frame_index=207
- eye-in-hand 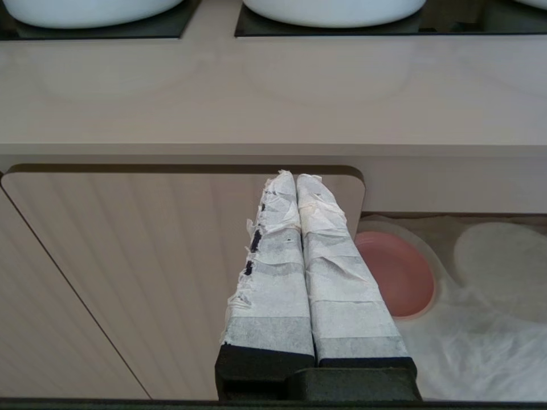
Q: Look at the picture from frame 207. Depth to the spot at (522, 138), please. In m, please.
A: 0.355
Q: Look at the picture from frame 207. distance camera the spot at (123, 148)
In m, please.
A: 0.365
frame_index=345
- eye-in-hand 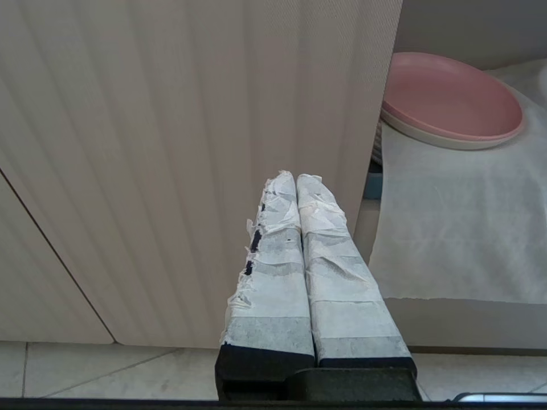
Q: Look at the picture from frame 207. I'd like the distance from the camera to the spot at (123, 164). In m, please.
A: 0.380
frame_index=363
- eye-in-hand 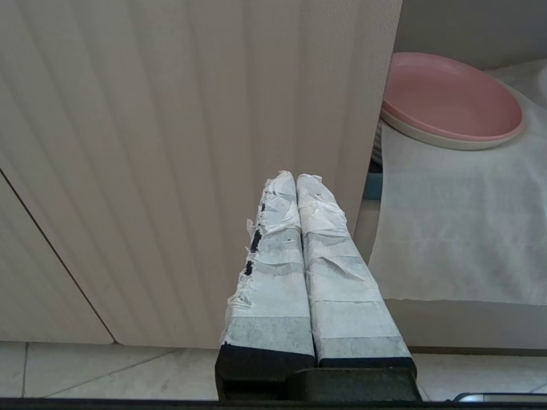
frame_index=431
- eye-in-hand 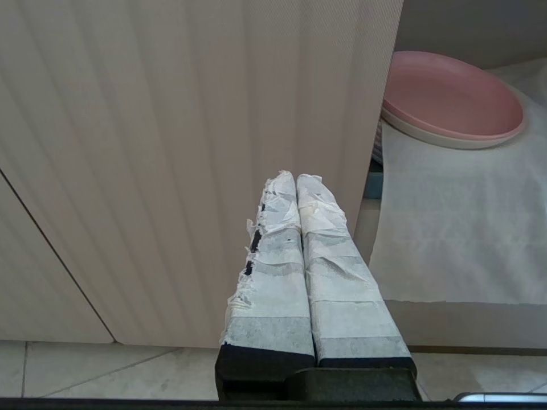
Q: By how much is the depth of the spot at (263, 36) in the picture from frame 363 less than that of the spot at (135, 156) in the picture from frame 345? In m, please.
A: 0.081
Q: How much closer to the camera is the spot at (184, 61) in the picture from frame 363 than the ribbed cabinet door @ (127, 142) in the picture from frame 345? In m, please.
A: 0.055
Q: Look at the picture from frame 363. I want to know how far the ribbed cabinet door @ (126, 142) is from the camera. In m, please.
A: 0.358
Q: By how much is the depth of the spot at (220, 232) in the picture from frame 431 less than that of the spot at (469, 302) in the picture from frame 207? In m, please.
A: 0.257
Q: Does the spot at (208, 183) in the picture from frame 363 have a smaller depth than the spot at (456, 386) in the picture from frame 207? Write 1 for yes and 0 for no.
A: 1
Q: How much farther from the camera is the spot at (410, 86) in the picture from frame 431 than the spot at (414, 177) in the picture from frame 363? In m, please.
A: 0.083
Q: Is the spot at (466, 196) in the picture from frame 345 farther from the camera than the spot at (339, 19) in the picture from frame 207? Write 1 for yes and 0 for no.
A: 0
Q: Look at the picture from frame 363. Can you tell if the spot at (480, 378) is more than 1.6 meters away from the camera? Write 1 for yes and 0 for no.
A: 0
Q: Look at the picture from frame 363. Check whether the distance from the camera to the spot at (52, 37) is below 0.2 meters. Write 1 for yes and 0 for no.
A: 0
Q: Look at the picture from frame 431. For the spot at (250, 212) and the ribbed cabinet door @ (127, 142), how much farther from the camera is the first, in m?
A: 0.063
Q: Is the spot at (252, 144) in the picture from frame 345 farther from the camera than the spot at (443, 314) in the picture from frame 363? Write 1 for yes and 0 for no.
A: 0
